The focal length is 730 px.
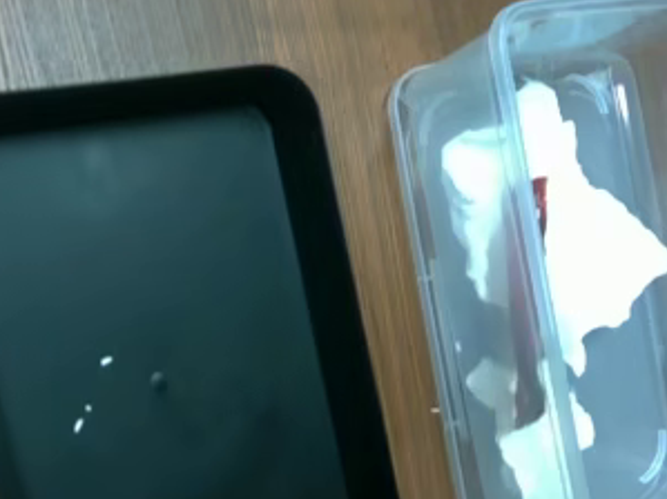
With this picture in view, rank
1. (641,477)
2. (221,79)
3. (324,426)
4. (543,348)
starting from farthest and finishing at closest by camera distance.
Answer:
1. (641,477)
2. (324,426)
3. (221,79)
4. (543,348)

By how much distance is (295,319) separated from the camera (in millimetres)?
379

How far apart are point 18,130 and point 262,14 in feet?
0.448

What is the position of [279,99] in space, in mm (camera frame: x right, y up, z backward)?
(-27, 76, -367)

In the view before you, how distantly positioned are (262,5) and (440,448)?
0.867ft

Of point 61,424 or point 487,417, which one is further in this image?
point 487,417

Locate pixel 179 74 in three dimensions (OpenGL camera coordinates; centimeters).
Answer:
(-7.1, 8.1, -33.6)

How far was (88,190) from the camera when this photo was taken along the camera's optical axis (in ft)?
1.108

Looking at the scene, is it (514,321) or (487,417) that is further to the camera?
(487,417)

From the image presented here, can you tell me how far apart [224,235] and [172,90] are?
0.074 m

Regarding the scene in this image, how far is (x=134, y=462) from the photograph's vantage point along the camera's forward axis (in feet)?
1.121

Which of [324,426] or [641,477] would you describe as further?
[641,477]

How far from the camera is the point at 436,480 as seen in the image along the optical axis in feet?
1.350

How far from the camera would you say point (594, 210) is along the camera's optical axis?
1.456 feet

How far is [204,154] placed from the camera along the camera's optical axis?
1.186 feet

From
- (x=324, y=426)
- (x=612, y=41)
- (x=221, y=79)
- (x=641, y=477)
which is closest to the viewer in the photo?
(x=221, y=79)

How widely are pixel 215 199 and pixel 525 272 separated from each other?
0.507 feet

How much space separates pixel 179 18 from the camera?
1.187 ft

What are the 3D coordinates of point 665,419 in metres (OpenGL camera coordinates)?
(0.226, -0.116, -0.486)

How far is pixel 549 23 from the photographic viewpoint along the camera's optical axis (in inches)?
13.98

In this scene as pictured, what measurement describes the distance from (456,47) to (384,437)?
231 mm

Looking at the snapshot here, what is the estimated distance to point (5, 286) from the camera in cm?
32.2

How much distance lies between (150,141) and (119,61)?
4.1cm
